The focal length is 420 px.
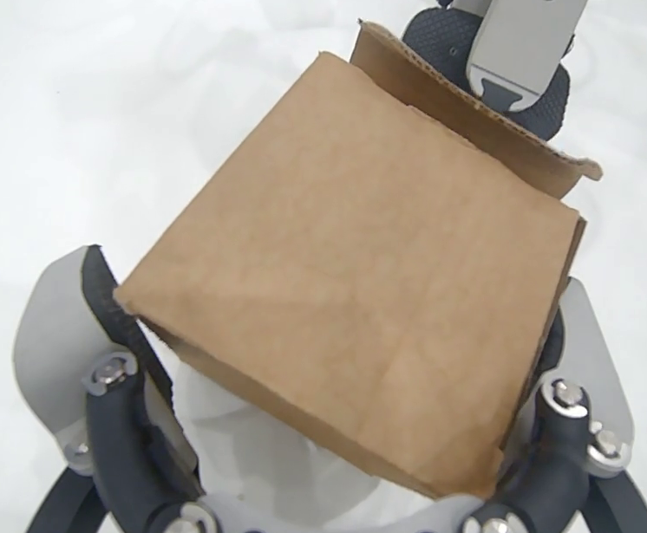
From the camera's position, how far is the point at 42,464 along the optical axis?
0.134 metres

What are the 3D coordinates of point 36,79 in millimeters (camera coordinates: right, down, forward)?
(-126, -82, 181)

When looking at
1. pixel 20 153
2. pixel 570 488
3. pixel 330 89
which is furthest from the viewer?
pixel 20 153

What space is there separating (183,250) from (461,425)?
0.067 metres

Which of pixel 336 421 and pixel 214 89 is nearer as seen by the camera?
pixel 336 421

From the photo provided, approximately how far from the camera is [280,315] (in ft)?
0.269

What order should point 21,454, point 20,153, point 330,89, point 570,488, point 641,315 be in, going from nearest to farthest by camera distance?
point 570,488 → point 330,89 → point 21,454 → point 20,153 → point 641,315

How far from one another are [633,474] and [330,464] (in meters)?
0.132

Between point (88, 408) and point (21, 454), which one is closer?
point (88, 408)

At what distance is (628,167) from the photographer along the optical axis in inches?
8.98

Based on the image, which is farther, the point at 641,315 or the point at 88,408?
the point at 641,315

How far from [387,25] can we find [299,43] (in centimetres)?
5.5

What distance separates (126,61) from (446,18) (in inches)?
5.69

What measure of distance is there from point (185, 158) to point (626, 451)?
0.585 feet

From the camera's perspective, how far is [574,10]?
0.100 metres

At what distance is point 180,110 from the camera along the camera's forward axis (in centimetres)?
18.8

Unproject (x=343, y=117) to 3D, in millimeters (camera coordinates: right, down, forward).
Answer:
(5, -37, 102)

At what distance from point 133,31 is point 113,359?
0.600ft

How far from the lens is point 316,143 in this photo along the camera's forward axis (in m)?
0.097

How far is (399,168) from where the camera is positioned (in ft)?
0.319

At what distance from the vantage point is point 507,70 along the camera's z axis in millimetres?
107

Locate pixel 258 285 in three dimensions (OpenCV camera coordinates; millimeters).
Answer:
(-13, 4, 83)

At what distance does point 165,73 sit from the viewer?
194 millimetres
